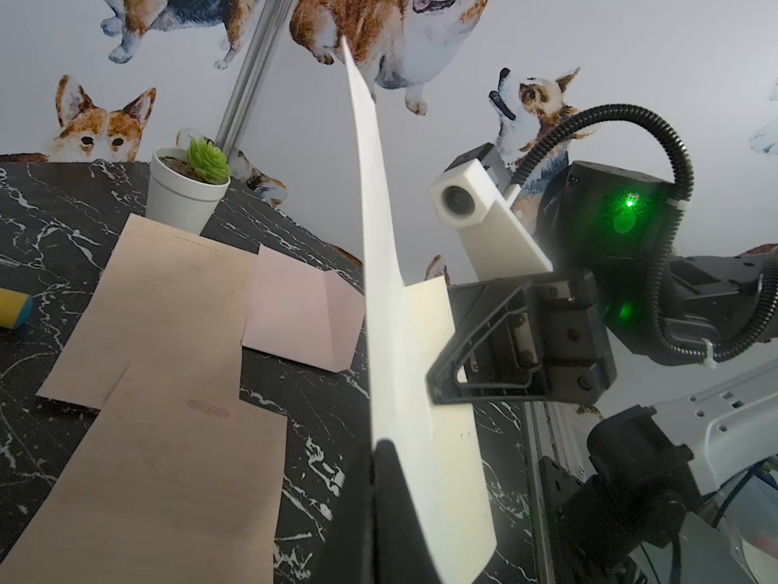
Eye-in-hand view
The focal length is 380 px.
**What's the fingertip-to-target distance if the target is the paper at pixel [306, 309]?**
0.425m.

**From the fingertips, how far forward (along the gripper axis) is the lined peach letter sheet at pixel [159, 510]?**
0.083m or so.

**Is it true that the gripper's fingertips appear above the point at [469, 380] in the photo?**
No.

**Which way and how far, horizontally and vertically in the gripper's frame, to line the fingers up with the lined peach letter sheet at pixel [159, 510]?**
It's 0.139m to the left and 0.163m down in the gripper's frame.

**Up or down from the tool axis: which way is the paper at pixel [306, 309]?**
To aim directly at the paper at pixel [306, 309], the end effector must shift, in its own frame, down.

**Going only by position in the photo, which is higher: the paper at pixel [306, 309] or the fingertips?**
In the photo, the paper at pixel [306, 309] appears higher than the fingertips.

